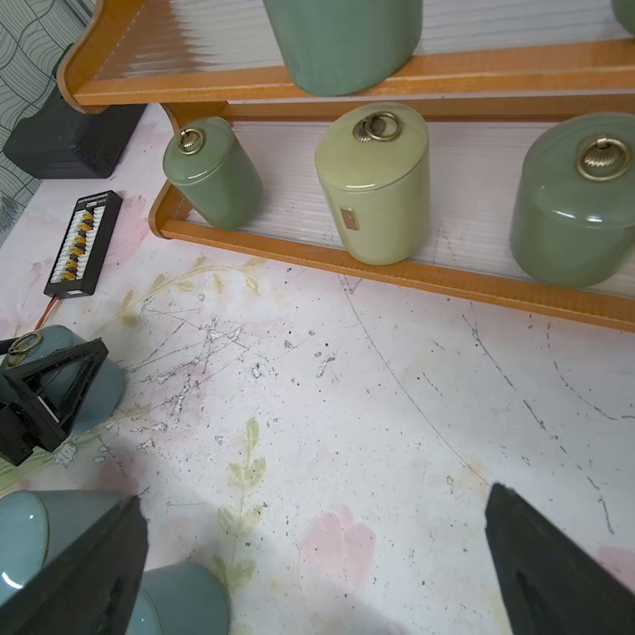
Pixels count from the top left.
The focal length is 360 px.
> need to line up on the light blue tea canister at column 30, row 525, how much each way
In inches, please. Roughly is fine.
left by 8 in, then down by 6 in
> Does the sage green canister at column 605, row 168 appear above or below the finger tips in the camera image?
above
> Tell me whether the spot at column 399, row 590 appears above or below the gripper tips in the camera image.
below
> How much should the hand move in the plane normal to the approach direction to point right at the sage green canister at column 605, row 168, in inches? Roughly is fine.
right by 6 in, then up by 3 in
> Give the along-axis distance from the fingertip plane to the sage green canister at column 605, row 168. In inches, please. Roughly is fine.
around 5 in
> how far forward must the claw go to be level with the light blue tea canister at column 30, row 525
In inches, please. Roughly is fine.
around 4 in
